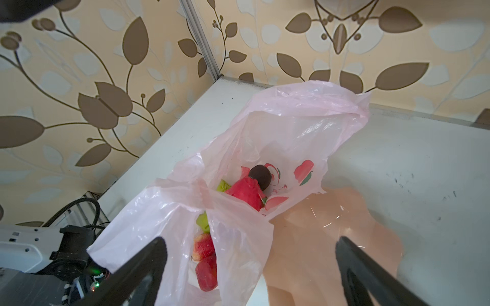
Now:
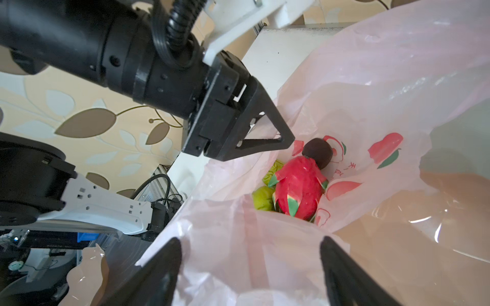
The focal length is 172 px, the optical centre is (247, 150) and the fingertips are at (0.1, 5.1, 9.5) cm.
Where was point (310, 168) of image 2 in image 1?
[253, 186]
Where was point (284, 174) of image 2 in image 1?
[233, 191]
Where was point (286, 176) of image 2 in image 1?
[234, 193]
